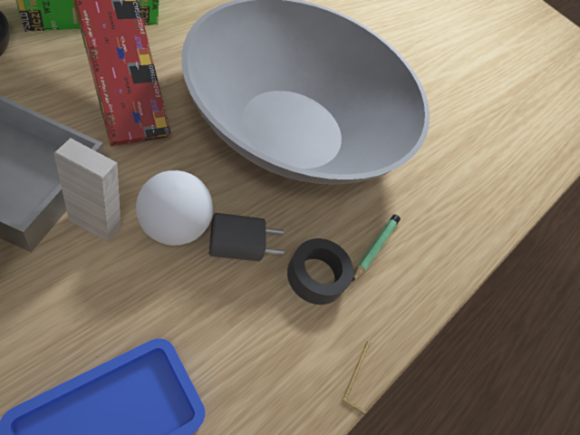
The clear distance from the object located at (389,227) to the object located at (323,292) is 4 mm.
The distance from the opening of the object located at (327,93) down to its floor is 67 mm.
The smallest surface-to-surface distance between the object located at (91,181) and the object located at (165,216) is 11 mm.
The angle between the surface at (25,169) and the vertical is 90 deg.
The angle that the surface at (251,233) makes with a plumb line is 90 deg.
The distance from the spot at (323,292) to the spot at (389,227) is 105 mm.
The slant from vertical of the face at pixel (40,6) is 0 deg.
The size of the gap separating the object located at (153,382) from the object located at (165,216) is 69 mm.
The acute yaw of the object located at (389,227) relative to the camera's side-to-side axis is 55 deg.
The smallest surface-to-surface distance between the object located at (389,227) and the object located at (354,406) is 50 mm.
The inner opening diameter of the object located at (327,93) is 220 mm.
